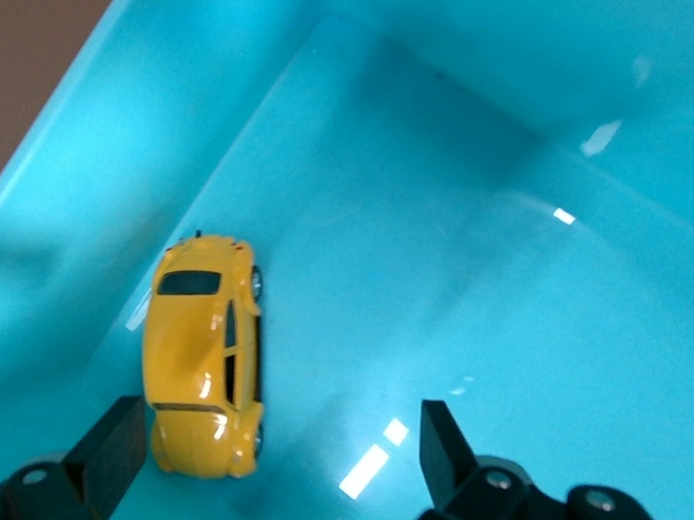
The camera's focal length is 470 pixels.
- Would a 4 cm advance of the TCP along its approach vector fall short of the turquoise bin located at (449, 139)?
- Yep.
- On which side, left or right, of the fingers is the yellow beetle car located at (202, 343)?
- Left.
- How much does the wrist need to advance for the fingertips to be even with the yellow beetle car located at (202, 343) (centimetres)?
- 2.4 cm.
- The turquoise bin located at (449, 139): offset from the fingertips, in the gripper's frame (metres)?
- 0.069 m right, 0.098 m up, 0.053 m forward.
